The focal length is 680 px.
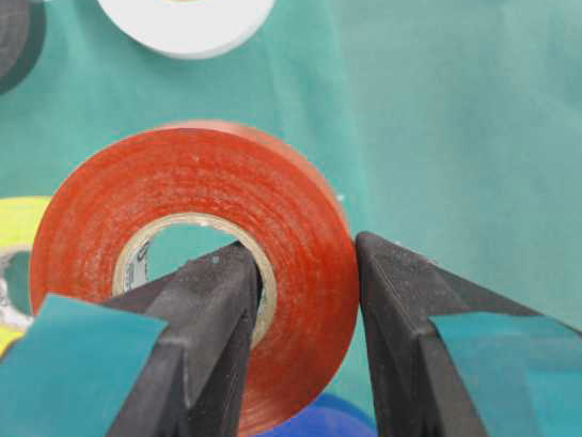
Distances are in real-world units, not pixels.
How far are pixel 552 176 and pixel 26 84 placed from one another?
240 mm

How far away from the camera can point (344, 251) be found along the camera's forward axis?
0.122 meters

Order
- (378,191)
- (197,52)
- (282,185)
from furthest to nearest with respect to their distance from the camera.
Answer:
1. (378,191)
2. (197,52)
3. (282,185)

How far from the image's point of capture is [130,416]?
6.1 centimetres

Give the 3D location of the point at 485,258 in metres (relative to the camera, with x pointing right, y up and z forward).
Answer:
(0.090, -0.018, 0.314)

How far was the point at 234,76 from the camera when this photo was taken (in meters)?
0.300

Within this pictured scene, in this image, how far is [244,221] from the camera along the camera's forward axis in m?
0.121

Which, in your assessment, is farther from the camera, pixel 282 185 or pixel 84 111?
pixel 84 111

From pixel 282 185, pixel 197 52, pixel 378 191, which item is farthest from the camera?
pixel 378 191

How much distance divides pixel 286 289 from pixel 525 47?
23.0 cm

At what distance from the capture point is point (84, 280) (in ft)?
0.414

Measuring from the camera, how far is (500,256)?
31.4 centimetres

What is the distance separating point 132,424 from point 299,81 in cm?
25.4

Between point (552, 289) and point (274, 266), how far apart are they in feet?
0.161

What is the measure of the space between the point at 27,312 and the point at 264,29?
0.707ft

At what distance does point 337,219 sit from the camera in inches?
4.74

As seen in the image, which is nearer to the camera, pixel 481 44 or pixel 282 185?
pixel 282 185

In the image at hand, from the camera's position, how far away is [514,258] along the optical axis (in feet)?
1.032

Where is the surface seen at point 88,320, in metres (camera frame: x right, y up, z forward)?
(-0.023, -0.011, 0.076)

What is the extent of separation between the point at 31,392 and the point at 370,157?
25.3cm

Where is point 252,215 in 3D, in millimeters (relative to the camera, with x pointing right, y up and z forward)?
(-7, 1, 121)

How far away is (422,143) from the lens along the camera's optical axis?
1.011ft
